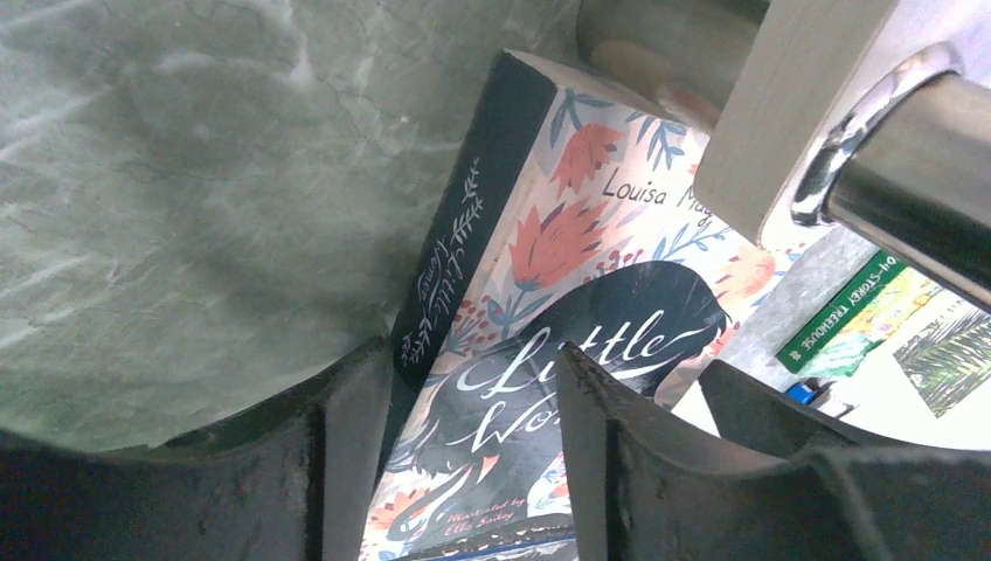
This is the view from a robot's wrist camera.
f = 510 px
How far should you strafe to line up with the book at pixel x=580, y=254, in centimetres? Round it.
It comes to 3 cm to the right.
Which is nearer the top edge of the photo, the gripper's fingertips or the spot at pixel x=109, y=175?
The spot at pixel x=109, y=175 is closer to the top edge than the gripper's fingertips.
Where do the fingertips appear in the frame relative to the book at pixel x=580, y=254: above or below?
The fingertips appear below the book at pixel x=580, y=254 in the frame.
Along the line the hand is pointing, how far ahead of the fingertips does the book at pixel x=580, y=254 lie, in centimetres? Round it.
1 cm.
